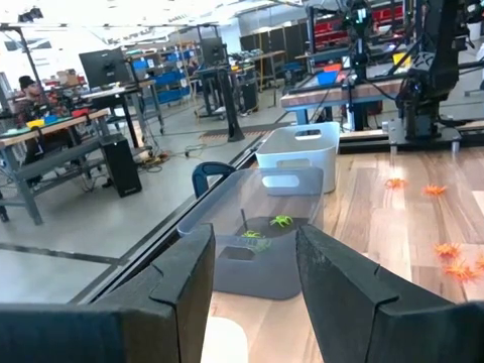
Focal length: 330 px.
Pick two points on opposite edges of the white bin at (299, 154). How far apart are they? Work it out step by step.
Physical size: about 14.4 cm
Opposite edges: (258, 150), (335, 157)
Size in pixels = sqrt((335 - 258)^2 + (157 - 150)^2) = 77 px
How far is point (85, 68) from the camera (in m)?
3.51
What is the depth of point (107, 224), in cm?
283.4
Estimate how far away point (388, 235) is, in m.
0.41
